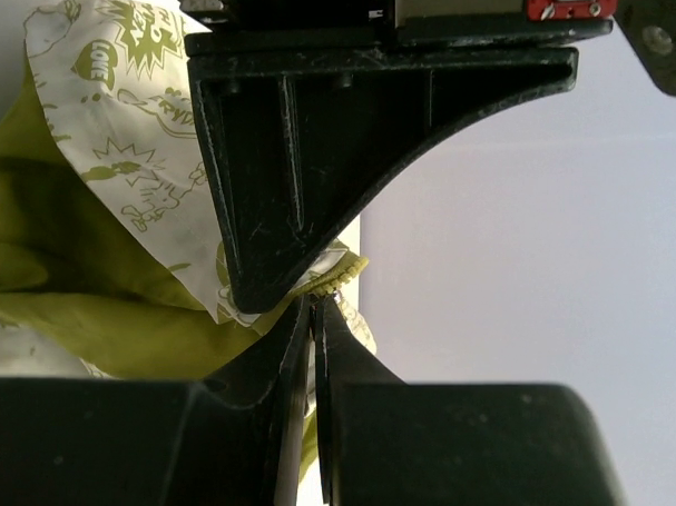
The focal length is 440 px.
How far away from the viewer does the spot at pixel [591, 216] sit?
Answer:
70.1 cm.
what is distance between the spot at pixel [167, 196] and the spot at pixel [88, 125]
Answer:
5.0 cm.
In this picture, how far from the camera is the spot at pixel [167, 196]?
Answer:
19.2 cm.
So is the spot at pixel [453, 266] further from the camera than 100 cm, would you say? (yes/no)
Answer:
No.
